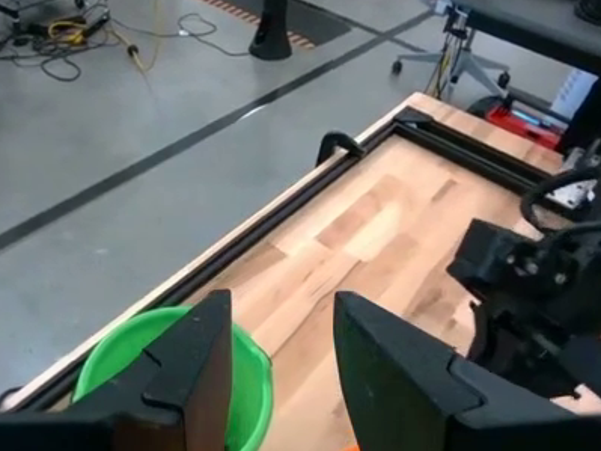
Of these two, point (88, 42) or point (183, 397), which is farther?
point (88, 42)

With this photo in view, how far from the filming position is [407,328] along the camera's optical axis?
0.292 ft

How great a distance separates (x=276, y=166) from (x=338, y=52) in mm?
1243

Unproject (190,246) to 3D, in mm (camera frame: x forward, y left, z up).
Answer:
(1785, 413, -79)

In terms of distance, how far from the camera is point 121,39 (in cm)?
285.9

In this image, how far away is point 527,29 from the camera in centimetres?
107.7

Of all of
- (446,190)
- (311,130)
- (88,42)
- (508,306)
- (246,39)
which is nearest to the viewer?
(508,306)

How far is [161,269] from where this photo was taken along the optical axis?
1.691 m

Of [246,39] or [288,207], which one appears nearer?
[288,207]

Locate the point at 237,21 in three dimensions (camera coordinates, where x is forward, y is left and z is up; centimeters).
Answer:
(323.9, 43.1, 136.3)

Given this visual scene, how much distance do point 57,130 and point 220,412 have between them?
2.434m

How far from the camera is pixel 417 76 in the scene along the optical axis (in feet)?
9.765

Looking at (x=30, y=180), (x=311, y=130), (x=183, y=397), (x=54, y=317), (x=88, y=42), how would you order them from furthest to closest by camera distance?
(x=88, y=42), (x=311, y=130), (x=30, y=180), (x=54, y=317), (x=183, y=397)

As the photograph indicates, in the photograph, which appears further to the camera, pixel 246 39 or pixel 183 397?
pixel 246 39

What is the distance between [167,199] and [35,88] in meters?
1.129

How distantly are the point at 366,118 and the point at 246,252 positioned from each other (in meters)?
2.001

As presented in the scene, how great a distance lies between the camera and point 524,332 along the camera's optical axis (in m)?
0.336

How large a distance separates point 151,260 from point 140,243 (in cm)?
9.7

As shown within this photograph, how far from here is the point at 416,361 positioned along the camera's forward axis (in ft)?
0.246

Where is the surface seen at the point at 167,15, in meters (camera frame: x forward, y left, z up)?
(3.167, 0.889, 1.399)

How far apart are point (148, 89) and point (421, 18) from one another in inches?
83.16

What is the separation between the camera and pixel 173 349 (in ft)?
0.242

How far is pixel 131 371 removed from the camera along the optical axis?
0.216ft
